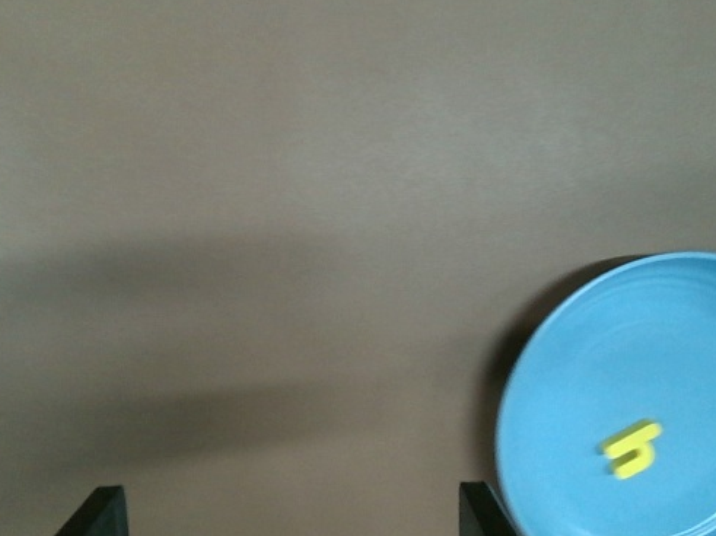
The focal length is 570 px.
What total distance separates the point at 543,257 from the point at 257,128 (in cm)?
17.1

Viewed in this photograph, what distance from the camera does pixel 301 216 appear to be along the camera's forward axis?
303 millimetres

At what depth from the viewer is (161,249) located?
296 millimetres

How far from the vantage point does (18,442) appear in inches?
11.71

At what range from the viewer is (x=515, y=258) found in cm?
31.7

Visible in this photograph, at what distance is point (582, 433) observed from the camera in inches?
12.73

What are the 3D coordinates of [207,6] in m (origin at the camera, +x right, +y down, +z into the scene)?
(-0.077, -0.134, 0.288)

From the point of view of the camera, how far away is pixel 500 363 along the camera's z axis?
1.053ft

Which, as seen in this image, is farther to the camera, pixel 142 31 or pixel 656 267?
pixel 656 267

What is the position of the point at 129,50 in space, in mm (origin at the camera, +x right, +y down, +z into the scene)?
(-117, -112, 286)

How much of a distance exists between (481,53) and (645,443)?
23.6 centimetres

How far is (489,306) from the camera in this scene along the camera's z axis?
317mm

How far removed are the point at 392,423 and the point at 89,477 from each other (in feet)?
0.566

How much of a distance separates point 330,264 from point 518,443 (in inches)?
5.61

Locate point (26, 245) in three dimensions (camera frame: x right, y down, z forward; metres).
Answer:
(-0.175, -0.012, 0.289)

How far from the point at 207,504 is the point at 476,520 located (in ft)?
0.747

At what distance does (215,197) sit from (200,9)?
96 mm

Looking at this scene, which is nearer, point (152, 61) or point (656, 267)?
point (152, 61)

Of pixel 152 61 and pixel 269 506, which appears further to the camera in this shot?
pixel 269 506

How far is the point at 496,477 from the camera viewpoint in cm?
32.7

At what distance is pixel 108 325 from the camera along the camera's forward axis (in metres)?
0.297
